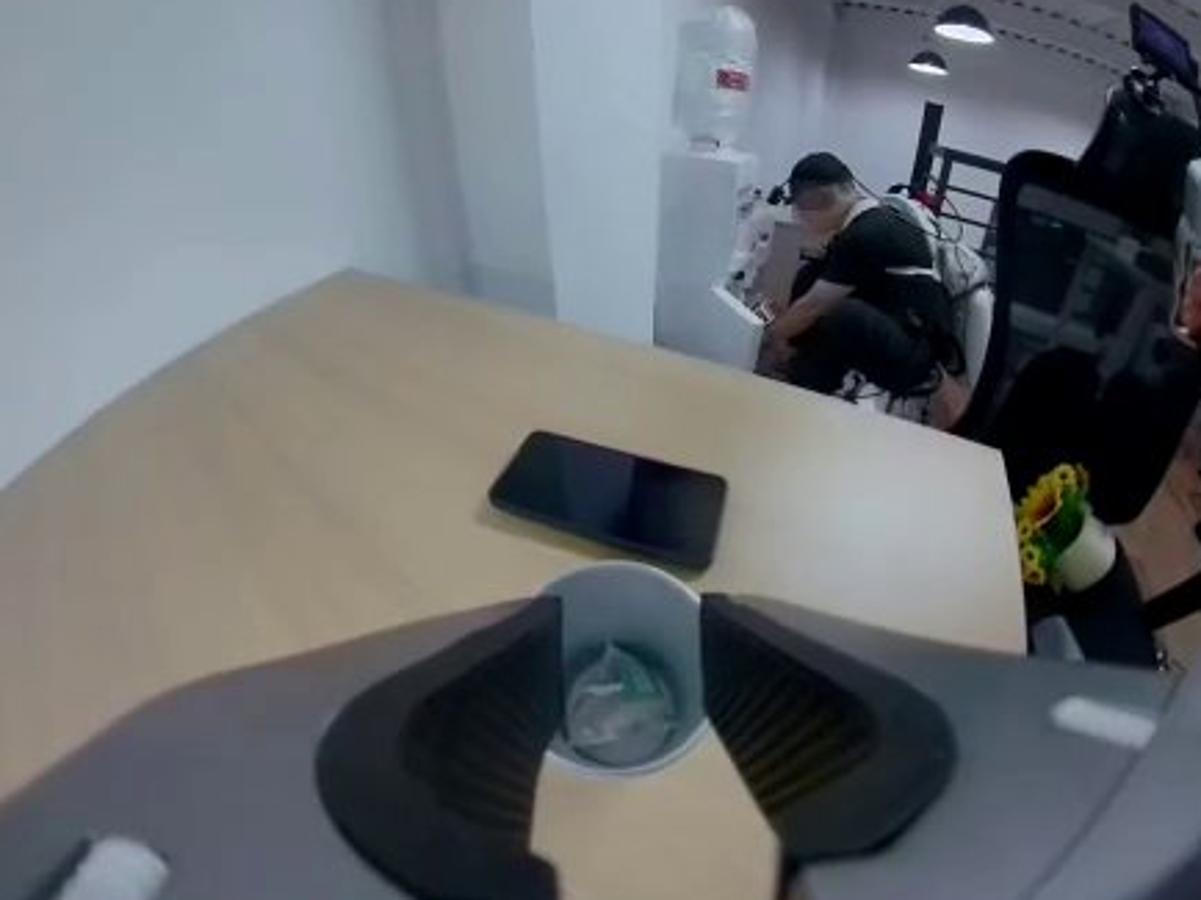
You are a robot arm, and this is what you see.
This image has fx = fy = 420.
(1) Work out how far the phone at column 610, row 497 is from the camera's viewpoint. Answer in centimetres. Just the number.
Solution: 28.9
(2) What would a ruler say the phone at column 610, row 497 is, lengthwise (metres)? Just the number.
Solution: 0.161
